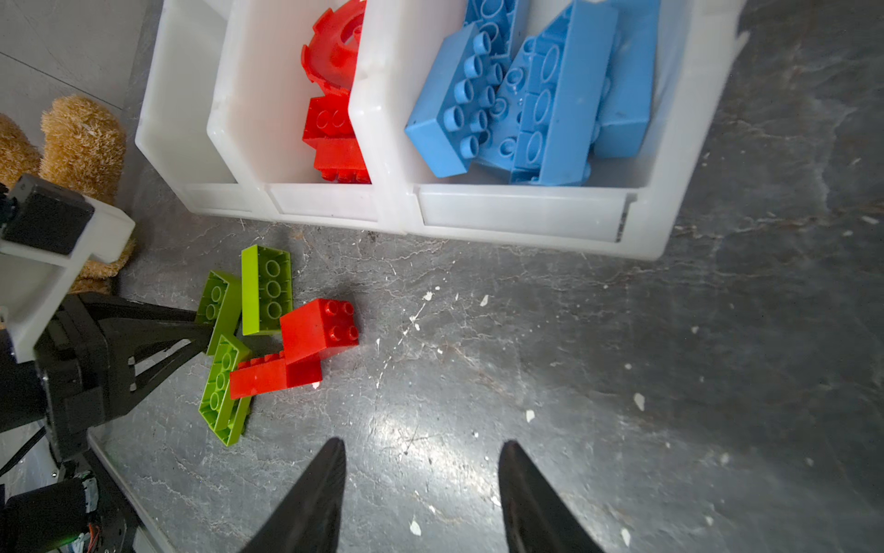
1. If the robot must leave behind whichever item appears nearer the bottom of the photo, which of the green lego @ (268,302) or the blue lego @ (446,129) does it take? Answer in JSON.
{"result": "the blue lego"}
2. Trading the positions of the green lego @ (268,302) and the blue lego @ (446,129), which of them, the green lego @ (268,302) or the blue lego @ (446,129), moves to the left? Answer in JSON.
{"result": "the blue lego"}
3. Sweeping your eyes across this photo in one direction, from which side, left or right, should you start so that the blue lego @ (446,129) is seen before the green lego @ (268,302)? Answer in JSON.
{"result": "right"}
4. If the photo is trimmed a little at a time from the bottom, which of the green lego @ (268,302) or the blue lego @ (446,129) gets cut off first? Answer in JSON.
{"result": "the green lego"}
